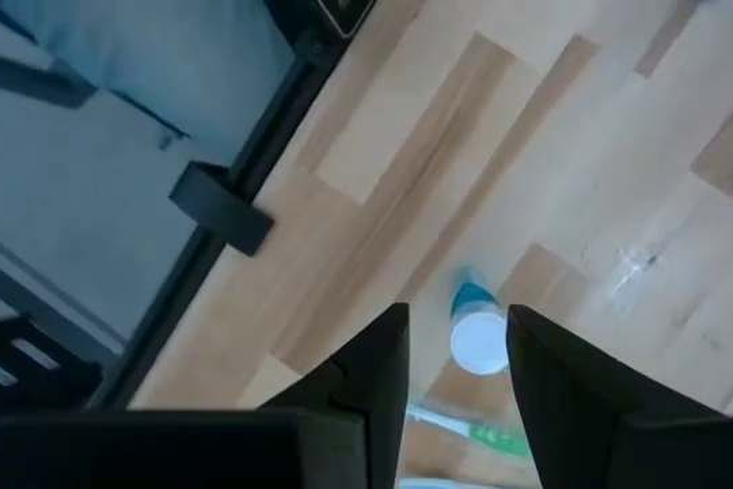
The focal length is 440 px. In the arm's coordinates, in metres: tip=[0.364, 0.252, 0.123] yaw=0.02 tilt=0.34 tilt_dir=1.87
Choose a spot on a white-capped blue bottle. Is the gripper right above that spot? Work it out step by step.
White-capped blue bottle: pixel (481, 341)
Going straight down, the gripper lands at: (460, 272)
Error right in the image ≈ 0.007 m
Error up in the image ≈ -0.015 m
Image right, in the arm's axes = (cos(yaw), sin(yaw)) = (cos(0.02), sin(0.02)) = (1.000, 0.020)
Image up, in the arm's axes = (-sin(yaw), cos(yaw)) = (-0.020, 1.000)
Move = error right × image right + error up × image up = 0.007 × (1.000, 0.020) + (-0.015) × (-0.020, 1.000) = (0.007, -0.015) m
Goal = tip + move = (0.364, 0.252) + (0.007, -0.015) = (0.371, 0.237) m
Length of the move = √(0.007² + (-0.015)²) = 0.017 m
Lined up (within 0.02 m)? 0.017 < 0.02, so yes
